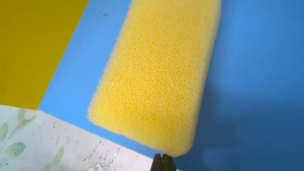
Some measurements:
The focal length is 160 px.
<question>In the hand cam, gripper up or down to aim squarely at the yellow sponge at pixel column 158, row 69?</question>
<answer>Up</answer>
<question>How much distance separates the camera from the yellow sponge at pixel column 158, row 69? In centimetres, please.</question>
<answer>10.3 cm</answer>
